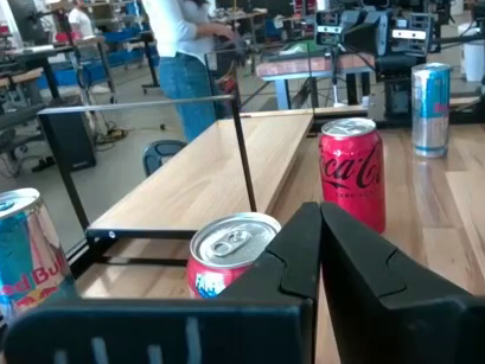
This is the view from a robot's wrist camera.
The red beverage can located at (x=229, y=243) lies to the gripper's left.
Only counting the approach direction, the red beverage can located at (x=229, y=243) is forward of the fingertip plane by 3.6 in.
